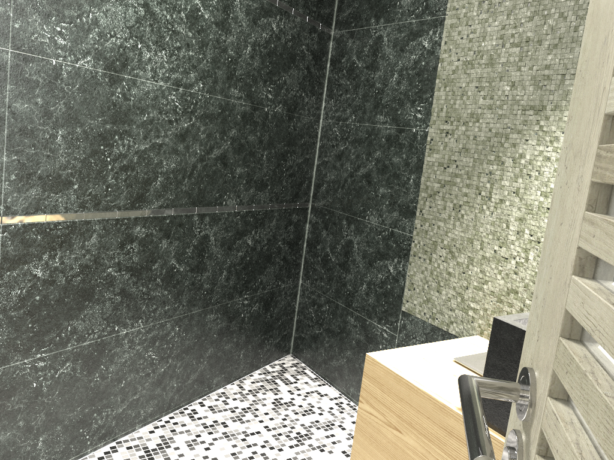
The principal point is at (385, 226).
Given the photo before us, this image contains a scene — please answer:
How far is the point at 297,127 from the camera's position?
127 inches

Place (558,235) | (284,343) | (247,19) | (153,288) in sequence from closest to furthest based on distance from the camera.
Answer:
1. (558,235)
2. (153,288)
3. (247,19)
4. (284,343)

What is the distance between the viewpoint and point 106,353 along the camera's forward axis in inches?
88.9

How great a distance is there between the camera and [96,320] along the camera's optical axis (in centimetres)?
218

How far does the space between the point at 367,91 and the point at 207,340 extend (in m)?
1.67

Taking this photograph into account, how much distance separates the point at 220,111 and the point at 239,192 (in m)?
0.46

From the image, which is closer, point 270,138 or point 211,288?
point 211,288

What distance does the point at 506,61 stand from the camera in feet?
7.53

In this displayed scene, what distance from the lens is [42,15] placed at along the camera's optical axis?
5.78ft

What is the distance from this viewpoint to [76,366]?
214cm

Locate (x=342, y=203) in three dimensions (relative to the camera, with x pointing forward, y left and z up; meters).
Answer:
(3.24, 0.27, 0.14)

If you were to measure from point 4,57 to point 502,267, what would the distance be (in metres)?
1.97

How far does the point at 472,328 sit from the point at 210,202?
144cm

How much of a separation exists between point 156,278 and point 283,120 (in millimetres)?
1174

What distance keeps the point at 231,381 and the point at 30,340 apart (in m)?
1.33

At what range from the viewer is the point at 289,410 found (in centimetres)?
290

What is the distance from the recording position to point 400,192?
2819mm

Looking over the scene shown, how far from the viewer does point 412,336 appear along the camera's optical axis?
2.72 m

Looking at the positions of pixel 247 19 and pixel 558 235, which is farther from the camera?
pixel 247 19

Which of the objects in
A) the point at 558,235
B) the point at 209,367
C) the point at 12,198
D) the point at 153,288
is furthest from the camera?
the point at 209,367

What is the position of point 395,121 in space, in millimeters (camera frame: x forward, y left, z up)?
(2869, -55, 574)

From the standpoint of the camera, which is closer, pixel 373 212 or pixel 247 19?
pixel 247 19

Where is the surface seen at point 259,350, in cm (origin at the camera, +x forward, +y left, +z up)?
(331, 80, -78)
